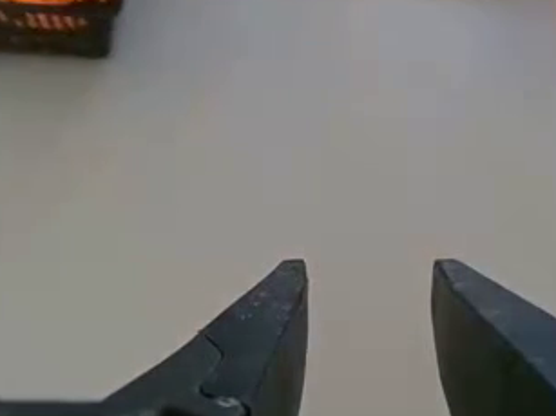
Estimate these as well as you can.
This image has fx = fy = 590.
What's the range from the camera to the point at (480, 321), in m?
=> Close to 0.079 metres.
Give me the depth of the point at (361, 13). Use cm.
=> Somewhere near 39.5 centimetres.
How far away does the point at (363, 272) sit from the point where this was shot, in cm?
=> Its depth is about 30.7 centimetres.
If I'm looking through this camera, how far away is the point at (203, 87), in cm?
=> 34.9 centimetres, roughly.
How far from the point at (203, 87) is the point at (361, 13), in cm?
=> 12.7 centimetres
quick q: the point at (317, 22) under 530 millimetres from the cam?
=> yes
